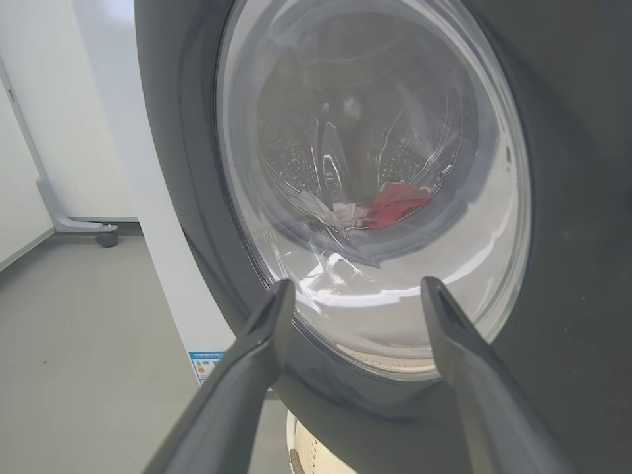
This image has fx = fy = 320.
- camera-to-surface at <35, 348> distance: 67.4 cm.
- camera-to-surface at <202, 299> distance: 46.1 cm.
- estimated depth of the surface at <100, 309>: 76.8 cm.
